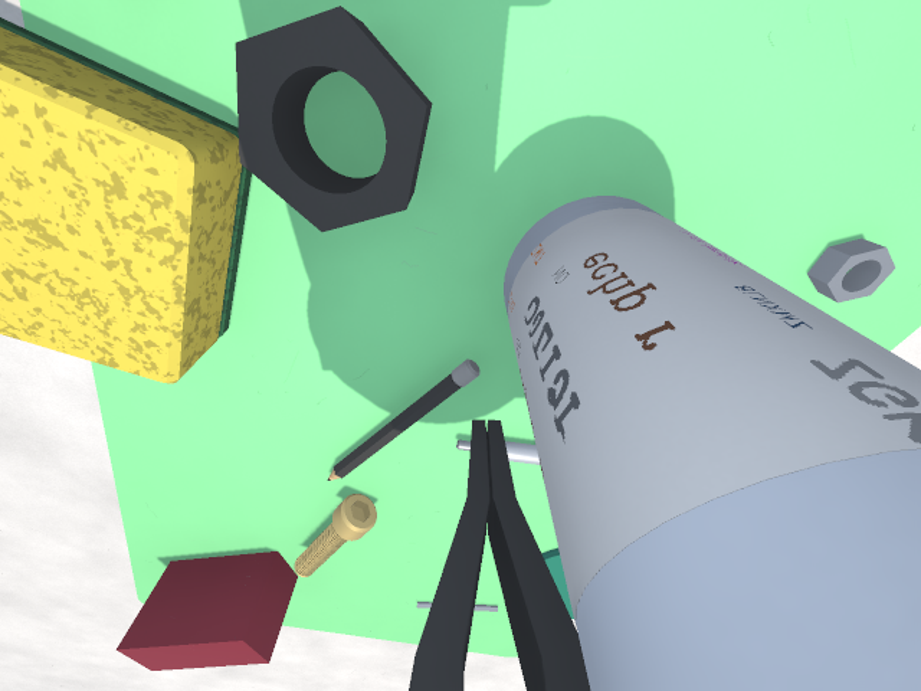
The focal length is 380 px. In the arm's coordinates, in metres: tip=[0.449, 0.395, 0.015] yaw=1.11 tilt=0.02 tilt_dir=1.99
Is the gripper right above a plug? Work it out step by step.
Plug: at (514, 449)
Spot straight below the gripper: (481, 393)
Gap right in the picture ≈ 0.015 m
Gap up in the picture ≈ -0.026 m
Picture right, in the arm's axes = (cos(yaw), sin(yaw)) = (cos(1.11), sin(1.11)) = (0.445, 0.896)
Picture up, in the arm's axes = (-sin(yaw), cos(yaw)) = (-0.896, 0.445)
Move = gap right × picture right + gap up × picture up = 0.015 × (0.445, 0.896) + (-0.026) × (-0.896, 0.445) = (0.030, 0.002) m
Goal = tip + move = (0.449, 0.395) + (0.030, 0.002) = (0.479, 0.397) m
Distance to move = √(0.030² + 0.002²) = 0.030 m
Lined up (within 0.02 m)? 0.030 ≥ 0.02, so no
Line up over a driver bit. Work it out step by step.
Driver bit: at (478, 606)
Spot straight below the gripper: (481, 393)
Gap right in the picture ≈ 0.009 m
Gap up in the picture ≈ -0.182 m
Picture right, in the arm's axes = (cos(yaw), sin(yaw)) = (cos(1.11), sin(1.11)) = (0.445, 0.896)
Picture up, in the arm's axes = (-sin(yaw), cos(yaw)) = (-0.896, 0.445)
Move = gap right × picture right + gap up × picture up = 0.009 × (0.445, 0.896) + (-0.182) × (-0.896, 0.445) = (0.167, -0.073) m
Goal = tip + move = (0.449, 0.395) + (0.167, -0.073) = (0.616, 0.322) m
Distance to move = √(0.167² + (-0.073)²) = 0.182 m
Lined up already (within 0.02 m)? 0.182 ≥ 0.02, so no
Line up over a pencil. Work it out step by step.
Pencil: at (407, 418)
Spot straight below the gripper: (481, 393)
Gap right in the picture ≈ -0.029 m
Gap up in the picture ≈ -0.008 m
Picture right, in the arm's axes = (cos(yaw), sin(yaw)) = (cos(1.11), sin(1.11)) = (0.445, 0.896)
Picture up, in the arm's axes = (-sin(yaw), cos(yaw)) = (-0.896, 0.445)
Move = gap right × picture right + gap up × picture up = -0.029 × (0.445, 0.896) + (-0.008) × (-0.896, 0.445) = (-0.006, -0.030) m
Goal = tip + move = (0.449, 0.395) + (-0.006, -0.030) = (0.443, 0.365) m
Distance to move = √((-0.006)² + (-0.030)²) = 0.031 m
Lined up already (within 0.02 m)? 0.031 ≥ 0.02, so no
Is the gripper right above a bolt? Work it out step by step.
Bolt: at (346, 526)
Spot straight below the gripper: (481, 393)
Gap right in the picture ≈ -0.057 m
Gap up in the picture ≈ -0.064 m
Picture right, in the arm's axes = (cos(yaw), sin(yaw)) = (cos(1.11), sin(1.11)) = (0.445, 0.896)
Picture up, in the arm's axes = (-sin(yaw), cos(yaw)) = (-0.896, 0.445)
Move = gap right × picture right + gap up × picture up = -0.057 × (0.445, 0.896) + (-0.064) × (-0.896, 0.445) = (0.032, -0.080) m
Goal = tip + move = (0.449, 0.395) + (0.032, -0.080) = (0.481, 0.315) m
Distance to move = √(0.032² + (-0.080)²) = 0.086 m
Lined up (within 0.02 m)? 0.086 ≥ 0.02, so no
